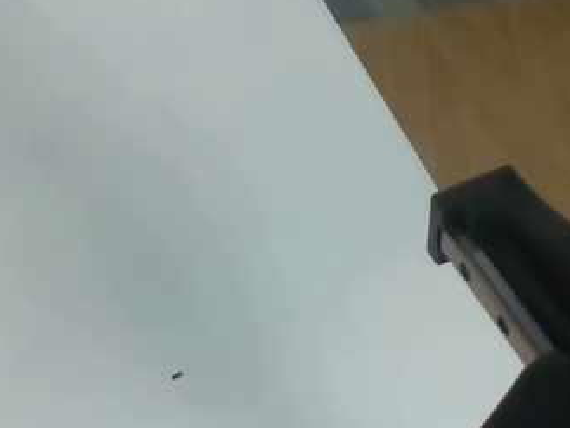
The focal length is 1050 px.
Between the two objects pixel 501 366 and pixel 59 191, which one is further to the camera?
pixel 501 366

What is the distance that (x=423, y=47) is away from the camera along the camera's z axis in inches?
118.22

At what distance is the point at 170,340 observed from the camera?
478 millimetres

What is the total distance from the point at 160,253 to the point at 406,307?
0.589ft

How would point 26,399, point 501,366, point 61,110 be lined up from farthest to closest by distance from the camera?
point 501,366 > point 61,110 > point 26,399

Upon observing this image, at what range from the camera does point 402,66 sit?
2.872m

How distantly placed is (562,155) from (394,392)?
2.830m

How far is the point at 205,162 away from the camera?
0.556 m

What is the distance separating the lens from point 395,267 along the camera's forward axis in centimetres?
63.0

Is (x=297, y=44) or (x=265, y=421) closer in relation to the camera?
(x=265, y=421)

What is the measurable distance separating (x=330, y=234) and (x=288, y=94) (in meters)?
0.095

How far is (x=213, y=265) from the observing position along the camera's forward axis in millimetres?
522

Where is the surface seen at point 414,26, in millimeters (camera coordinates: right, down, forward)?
(368, -529, 3025)

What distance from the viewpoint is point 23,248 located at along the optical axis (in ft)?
1.460

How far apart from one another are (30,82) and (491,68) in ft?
9.369

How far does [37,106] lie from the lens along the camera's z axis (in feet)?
1.614

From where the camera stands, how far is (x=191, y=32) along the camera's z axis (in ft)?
1.974

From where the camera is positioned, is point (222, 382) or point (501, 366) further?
point (501, 366)

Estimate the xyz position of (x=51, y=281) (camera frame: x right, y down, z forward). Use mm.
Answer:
(-100, 29, 447)

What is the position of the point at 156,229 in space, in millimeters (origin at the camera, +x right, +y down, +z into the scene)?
(-62, 8, 507)

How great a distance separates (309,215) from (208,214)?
7.8 centimetres

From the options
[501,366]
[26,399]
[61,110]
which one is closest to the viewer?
[26,399]

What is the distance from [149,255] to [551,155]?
9.451ft
